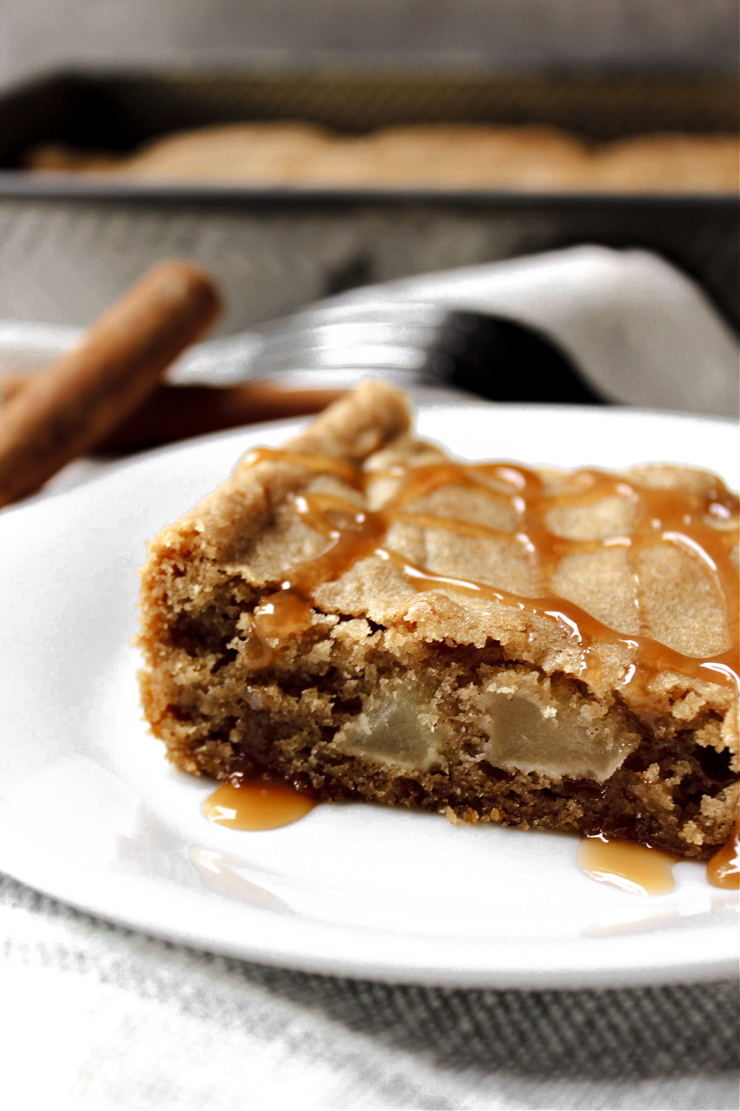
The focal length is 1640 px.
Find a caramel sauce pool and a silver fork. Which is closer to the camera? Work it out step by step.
Caramel sauce pool: pixel (255, 804), depth: about 25.8 cm
Silver fork: pixel (356, 341), depth: about 39.2 cm
Compare the depths: 25.8 < 39.2
Answer: caramel sauce pool
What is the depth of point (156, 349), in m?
0.359
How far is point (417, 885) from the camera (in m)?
0.244
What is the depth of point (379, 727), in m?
0.259
